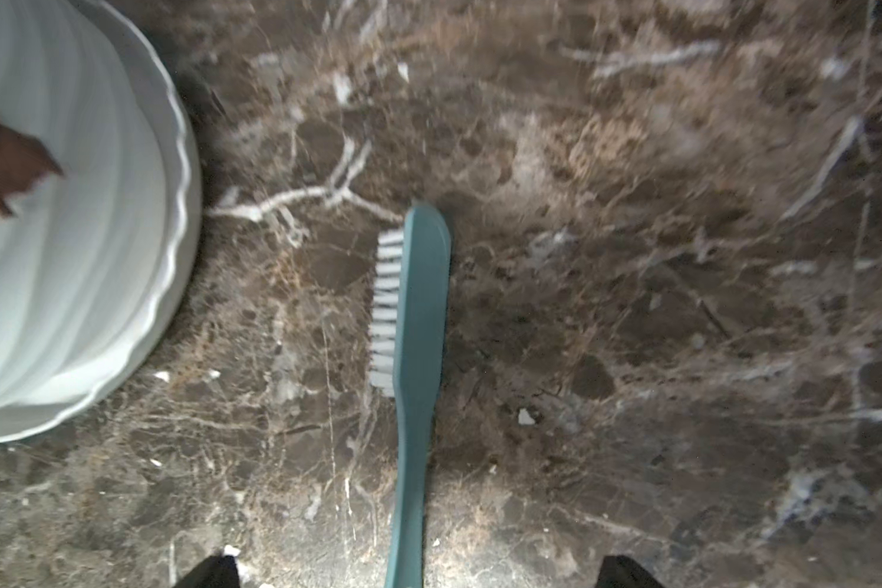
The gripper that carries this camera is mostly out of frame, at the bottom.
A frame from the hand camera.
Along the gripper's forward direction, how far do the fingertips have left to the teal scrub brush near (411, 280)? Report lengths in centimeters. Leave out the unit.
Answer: 8
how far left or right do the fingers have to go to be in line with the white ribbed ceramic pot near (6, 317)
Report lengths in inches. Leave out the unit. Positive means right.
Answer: -6
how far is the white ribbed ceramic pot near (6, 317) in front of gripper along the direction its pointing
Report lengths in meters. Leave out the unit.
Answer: 0.06
